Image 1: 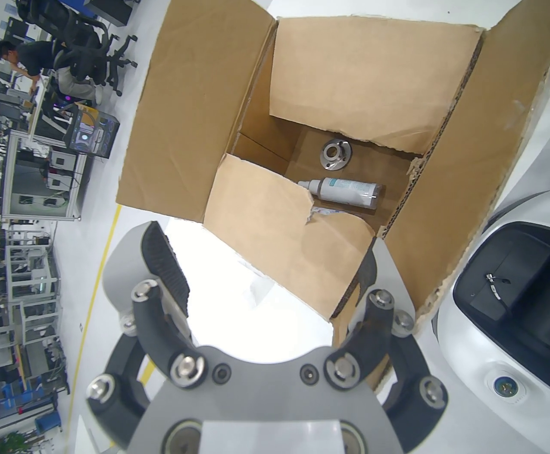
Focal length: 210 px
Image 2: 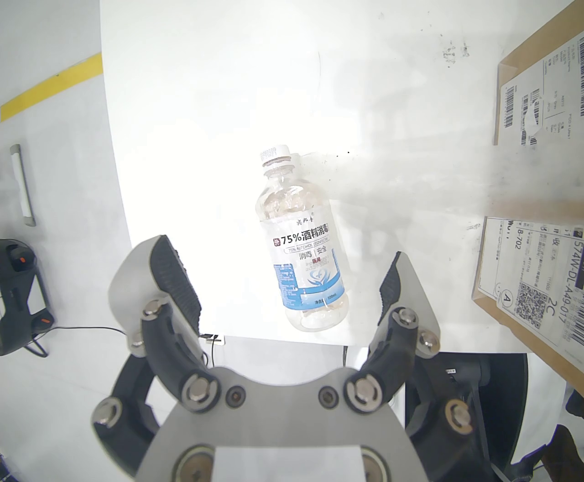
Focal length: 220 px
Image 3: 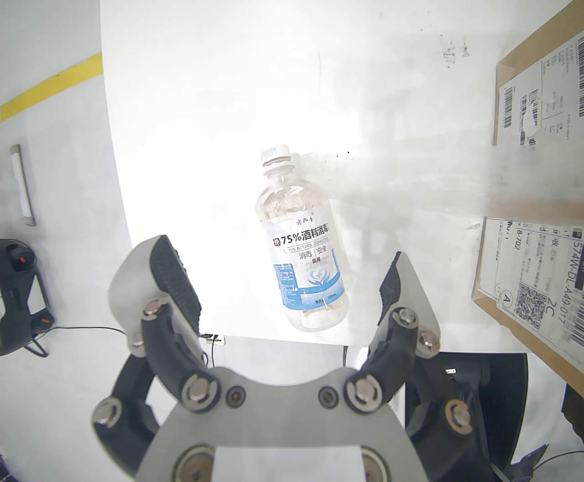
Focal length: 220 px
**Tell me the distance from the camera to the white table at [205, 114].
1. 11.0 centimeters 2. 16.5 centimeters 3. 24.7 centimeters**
3.

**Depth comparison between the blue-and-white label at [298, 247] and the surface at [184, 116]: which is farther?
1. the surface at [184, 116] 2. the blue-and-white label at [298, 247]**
1.

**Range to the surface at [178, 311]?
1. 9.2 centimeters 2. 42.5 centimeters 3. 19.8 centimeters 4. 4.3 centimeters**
1.

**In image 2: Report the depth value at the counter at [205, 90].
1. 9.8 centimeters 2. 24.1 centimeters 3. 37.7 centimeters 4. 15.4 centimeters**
2.

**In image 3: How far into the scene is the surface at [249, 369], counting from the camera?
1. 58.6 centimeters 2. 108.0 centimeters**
2.

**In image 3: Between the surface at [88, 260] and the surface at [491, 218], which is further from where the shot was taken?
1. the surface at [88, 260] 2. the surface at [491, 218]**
1.

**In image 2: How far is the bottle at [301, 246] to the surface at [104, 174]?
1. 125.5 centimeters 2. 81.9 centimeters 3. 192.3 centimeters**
1.

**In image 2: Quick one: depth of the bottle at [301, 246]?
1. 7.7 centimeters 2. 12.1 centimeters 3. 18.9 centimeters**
3.

